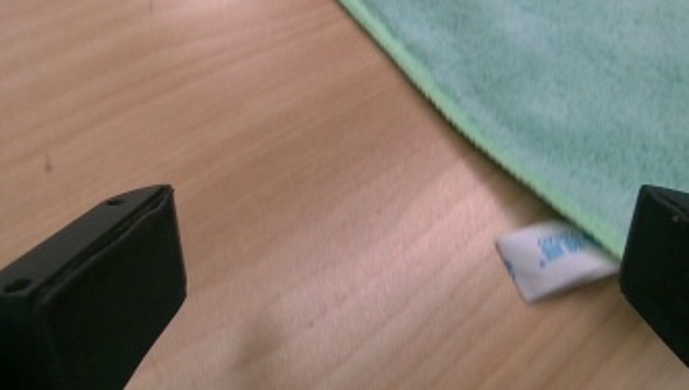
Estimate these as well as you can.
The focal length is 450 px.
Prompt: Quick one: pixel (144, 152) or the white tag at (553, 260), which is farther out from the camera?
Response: Probably pixel (144, 152).

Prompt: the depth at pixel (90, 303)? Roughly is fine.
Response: Around 0.06 metres.

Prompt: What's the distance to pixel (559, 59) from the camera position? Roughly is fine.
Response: Looks like 0.17 metres.

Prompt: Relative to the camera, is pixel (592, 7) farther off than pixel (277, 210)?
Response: yes

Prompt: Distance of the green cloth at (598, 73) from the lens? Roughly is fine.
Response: Its depth is about 0.16 metres.

